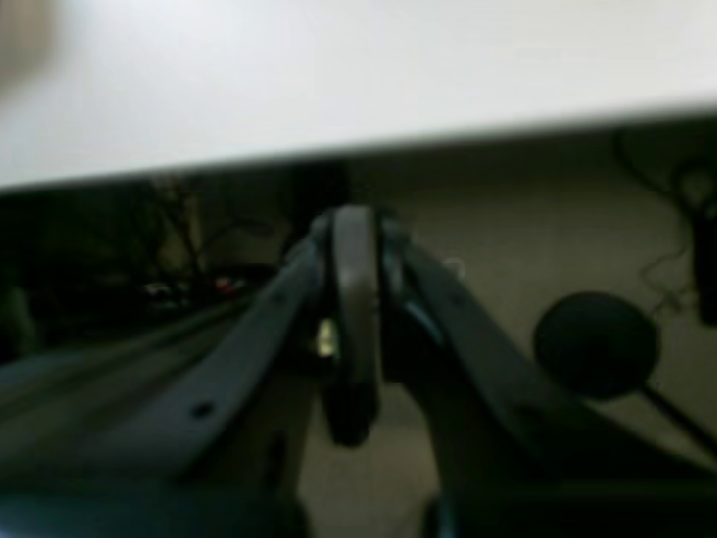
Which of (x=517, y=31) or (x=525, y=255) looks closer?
(x=517, y=31)

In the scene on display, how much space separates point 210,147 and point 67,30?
6.4 cm

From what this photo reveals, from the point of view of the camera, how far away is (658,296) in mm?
604

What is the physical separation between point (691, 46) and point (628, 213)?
0.590 meters

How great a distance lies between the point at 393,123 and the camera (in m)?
0.118

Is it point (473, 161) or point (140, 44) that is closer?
point (140, 44)

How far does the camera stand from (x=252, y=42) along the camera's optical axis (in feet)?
0.408

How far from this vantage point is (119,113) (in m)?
0.136

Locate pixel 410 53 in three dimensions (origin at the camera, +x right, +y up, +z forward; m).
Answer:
(0.015, 0.061, 0.115)

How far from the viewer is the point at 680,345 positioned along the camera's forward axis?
0.606 m

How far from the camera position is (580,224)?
24.25 inches

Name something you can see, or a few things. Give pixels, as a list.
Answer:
- round black knob (594,343)

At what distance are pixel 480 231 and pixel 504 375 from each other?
0.615 metres

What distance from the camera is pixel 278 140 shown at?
0.126m

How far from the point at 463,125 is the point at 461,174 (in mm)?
555

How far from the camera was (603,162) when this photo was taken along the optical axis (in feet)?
1.955

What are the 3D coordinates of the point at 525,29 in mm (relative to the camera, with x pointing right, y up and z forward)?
(45, 65, 108)
